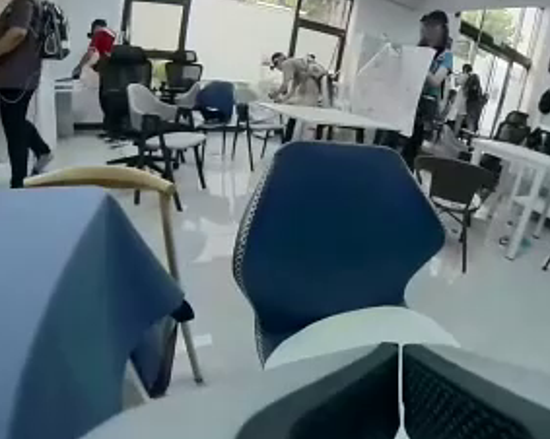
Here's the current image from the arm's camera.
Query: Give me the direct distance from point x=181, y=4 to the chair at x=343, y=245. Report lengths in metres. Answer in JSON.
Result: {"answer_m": 4.84}
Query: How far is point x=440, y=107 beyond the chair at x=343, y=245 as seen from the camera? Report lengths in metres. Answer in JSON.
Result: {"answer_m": 1.40}
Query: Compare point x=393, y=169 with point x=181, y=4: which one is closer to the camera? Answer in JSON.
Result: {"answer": "point x=393, y=169"}
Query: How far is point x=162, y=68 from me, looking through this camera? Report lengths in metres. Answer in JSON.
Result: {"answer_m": 4.00}
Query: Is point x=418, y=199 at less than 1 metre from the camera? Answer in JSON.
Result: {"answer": true}
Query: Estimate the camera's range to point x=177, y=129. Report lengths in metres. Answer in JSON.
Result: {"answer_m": 2.43}
